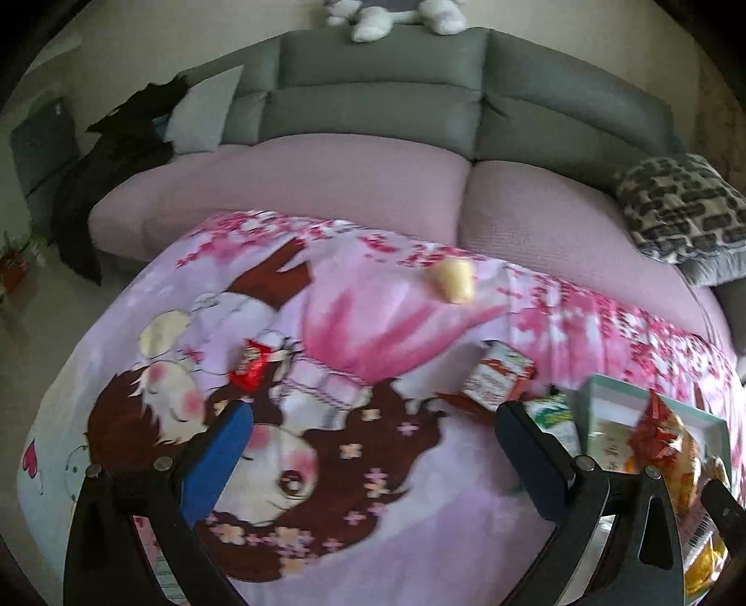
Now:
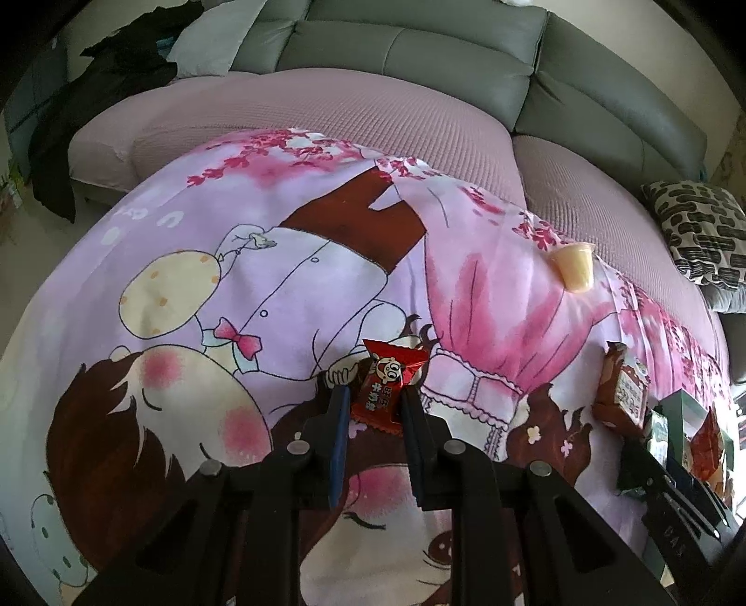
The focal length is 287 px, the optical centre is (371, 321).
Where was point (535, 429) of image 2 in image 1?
[374, 411]
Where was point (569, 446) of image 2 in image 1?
[413, 427]
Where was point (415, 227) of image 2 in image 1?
[302, 279]
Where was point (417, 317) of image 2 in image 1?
[290, 338]
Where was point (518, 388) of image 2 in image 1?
[363, 381]
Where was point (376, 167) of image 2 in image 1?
[295, 237]
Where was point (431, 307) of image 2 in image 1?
[302, 330]
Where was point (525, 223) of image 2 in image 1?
[417, 254]
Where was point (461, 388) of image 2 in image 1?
[313, 381]
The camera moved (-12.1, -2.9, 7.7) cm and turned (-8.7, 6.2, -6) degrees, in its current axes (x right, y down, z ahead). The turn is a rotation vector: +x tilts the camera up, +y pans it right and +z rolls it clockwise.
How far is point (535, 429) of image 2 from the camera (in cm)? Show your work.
Match in image 1: (374, 411)
Lens distortion: too large to triangulate
Depth by eye ≈ 13.7 cm
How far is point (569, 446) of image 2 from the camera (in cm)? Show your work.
Match in image 1: (413, 427)
Lens distortion: too large to triangulate
Depth by eye ≈ 13.2 cm
